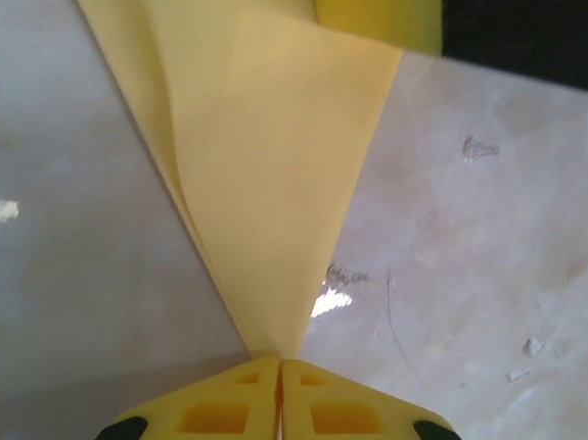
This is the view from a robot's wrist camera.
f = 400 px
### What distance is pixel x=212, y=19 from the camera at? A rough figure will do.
3in.

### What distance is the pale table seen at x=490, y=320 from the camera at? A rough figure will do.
5in.

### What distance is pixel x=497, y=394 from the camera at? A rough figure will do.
5in.

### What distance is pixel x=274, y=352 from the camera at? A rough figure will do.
4in.

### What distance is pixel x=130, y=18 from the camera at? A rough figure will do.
3in.

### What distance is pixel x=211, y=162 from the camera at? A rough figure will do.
3in.

